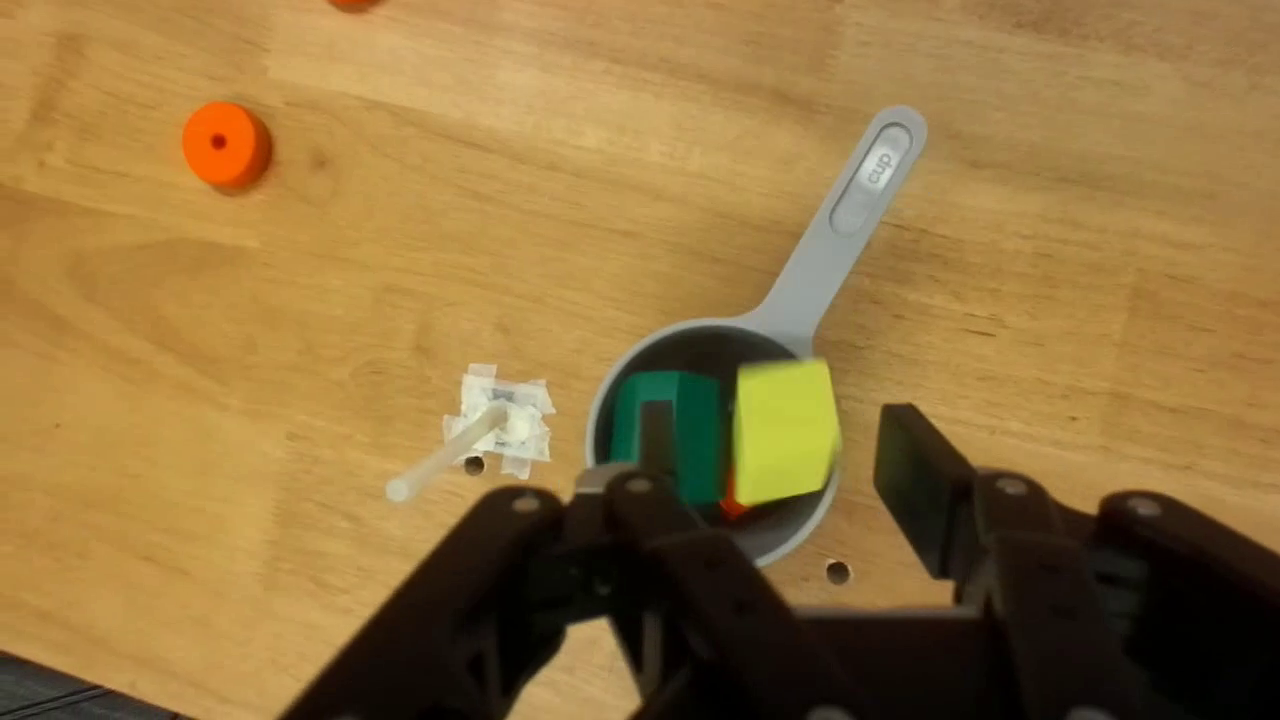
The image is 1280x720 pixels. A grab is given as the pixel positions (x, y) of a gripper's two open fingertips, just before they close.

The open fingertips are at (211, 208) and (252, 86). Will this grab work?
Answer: Yes

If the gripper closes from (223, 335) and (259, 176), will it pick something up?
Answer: No

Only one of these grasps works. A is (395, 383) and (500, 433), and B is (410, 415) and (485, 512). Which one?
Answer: B

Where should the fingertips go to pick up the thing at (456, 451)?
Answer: [[398, 452], [479, 452]]

